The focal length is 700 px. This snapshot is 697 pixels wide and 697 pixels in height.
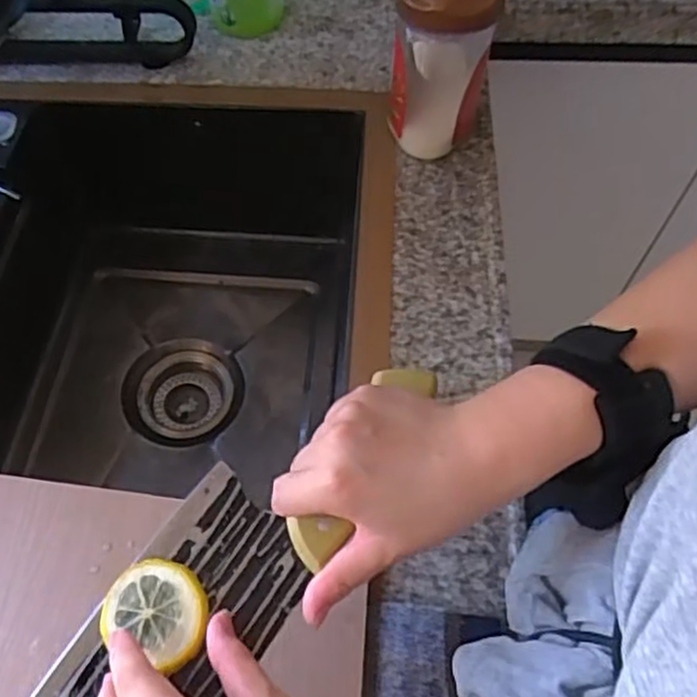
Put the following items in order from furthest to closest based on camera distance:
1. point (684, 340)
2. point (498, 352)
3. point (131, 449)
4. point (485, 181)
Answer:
point (131, 449)
point (485, 181)
point (498, 352)
point (684, 340)

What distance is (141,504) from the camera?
47.6 centimetres

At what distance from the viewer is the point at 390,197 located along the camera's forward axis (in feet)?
2.21

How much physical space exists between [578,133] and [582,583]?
2.736 feet

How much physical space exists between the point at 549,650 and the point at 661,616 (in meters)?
0.12

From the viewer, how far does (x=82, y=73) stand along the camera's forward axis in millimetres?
729

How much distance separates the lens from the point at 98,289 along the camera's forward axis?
2.710 feet

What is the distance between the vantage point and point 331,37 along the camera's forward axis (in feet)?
2.53

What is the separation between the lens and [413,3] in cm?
54.9

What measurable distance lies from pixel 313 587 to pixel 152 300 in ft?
1.82

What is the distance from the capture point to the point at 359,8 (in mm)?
795

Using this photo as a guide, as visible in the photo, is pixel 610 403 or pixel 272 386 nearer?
pixel 610 403

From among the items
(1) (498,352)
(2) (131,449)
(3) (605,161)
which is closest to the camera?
(1) (498,352)

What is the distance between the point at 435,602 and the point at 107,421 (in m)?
0.45

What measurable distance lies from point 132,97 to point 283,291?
0.28m

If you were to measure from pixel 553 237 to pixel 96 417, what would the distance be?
33.16 inches

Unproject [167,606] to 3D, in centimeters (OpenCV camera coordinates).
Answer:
(-9.0, 12.6, 34.6)

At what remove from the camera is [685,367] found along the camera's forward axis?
35.2cm

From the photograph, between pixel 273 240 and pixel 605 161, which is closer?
pixel 273 240

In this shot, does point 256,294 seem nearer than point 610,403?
No

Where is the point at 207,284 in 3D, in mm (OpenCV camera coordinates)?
(-174, -79, 834)

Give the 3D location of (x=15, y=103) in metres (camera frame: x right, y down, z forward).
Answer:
(-0.370, -0.273, 0.712)

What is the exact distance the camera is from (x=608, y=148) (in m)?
1.09
